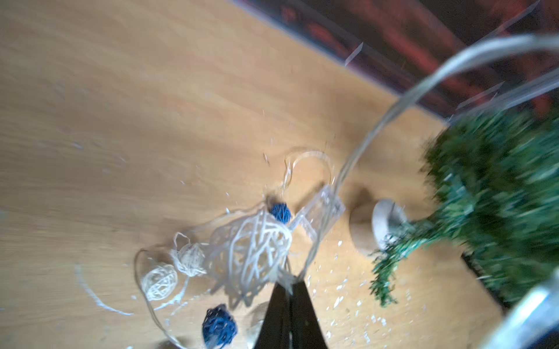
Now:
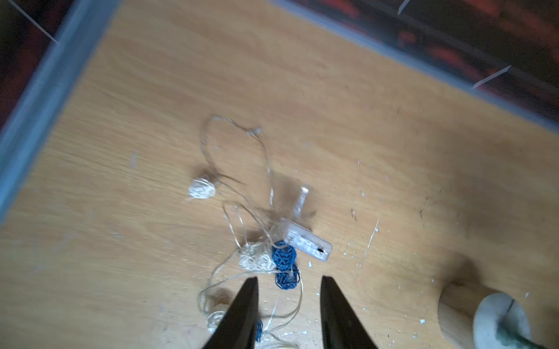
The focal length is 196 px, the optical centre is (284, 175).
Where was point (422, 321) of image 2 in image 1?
[339, 243]
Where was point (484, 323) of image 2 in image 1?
[379, 222]
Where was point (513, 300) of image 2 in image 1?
[394, 202]
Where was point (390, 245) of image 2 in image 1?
[303, 183]
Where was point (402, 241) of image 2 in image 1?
[312, 178]
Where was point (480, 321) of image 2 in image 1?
[376, 222]
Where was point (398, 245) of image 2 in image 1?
[310, 182]
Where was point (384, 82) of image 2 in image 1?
[276, 48]
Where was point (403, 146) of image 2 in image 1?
[300, 101]
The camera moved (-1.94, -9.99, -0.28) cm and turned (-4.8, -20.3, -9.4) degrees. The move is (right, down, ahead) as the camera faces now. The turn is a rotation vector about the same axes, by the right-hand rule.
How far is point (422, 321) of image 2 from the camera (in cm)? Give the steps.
Match in image 1: (339, 243)
Lens distortion: small, but non-square pixels can throw off triangulation
Depth by eye ≈ 29.2 cm
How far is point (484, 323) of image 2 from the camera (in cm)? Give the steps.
Match in image 1: (379, 222)
Lens distortion: small, but non-square pixels can throw off triangulation
Depth by eye ≈ 25.2 cm
